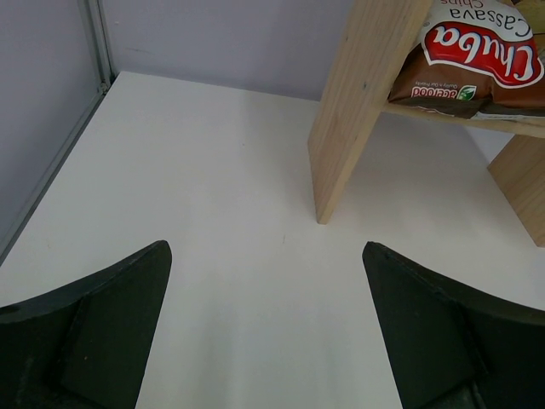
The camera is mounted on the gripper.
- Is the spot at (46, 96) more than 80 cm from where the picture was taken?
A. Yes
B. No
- B. No
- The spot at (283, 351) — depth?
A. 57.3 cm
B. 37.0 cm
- B. 37.0 cm
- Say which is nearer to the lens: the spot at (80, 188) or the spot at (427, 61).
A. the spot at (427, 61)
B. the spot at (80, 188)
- A. the spot at (427, 61)
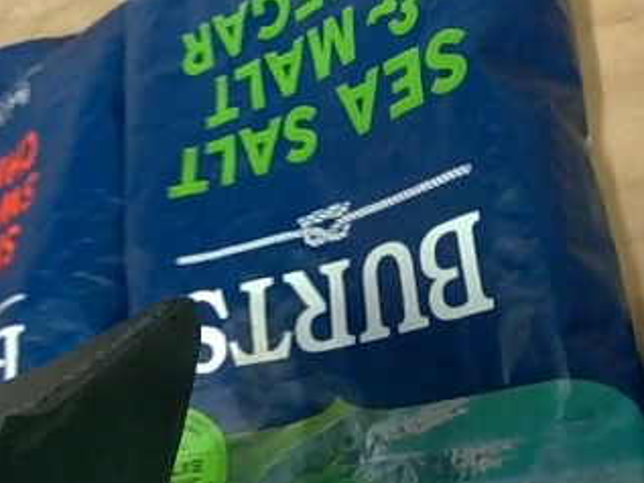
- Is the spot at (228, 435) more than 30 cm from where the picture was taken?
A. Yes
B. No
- B. No
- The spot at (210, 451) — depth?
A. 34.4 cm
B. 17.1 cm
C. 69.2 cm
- B. 17.1 cm
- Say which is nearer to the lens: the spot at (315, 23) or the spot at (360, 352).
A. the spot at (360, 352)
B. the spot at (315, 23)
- A. the spot at (360, 352)
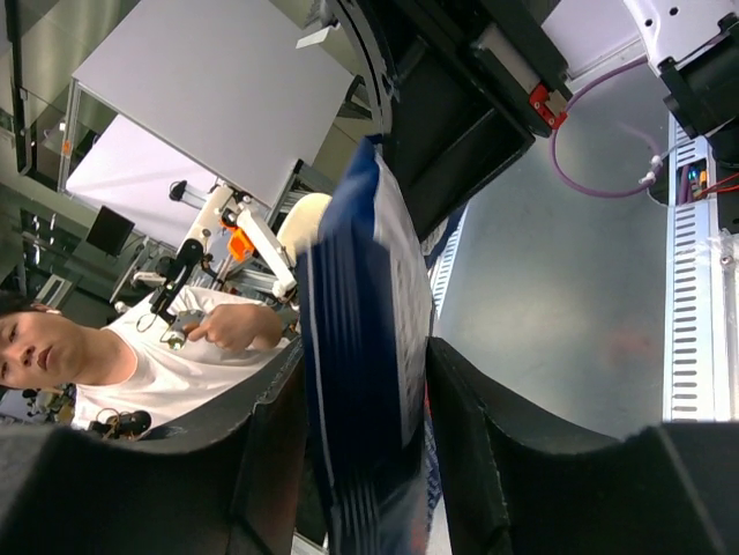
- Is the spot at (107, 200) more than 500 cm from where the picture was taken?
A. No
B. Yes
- A. No
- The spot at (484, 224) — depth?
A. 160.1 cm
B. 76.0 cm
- B. 76.0 cm
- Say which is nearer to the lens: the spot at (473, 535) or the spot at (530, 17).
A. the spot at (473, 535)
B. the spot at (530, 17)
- A. the spot at (473, 535)
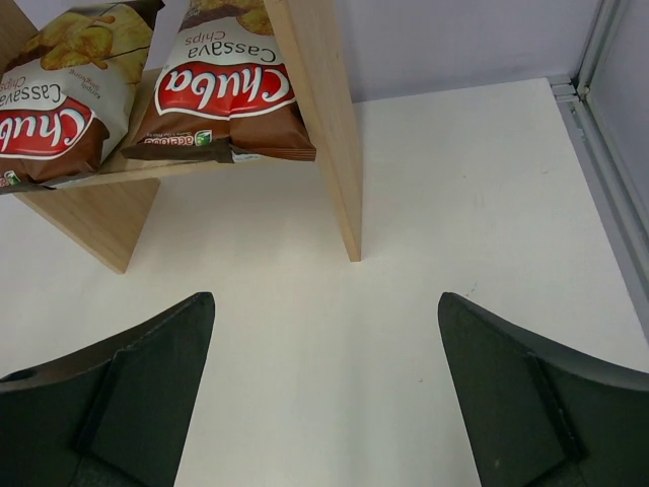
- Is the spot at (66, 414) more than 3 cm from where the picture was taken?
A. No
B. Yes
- B. Yes
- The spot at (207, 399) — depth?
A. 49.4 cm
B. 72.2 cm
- A. 49.4 cm
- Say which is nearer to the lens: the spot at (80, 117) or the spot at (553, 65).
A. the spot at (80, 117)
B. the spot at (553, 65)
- A. the spot at (80, 117)
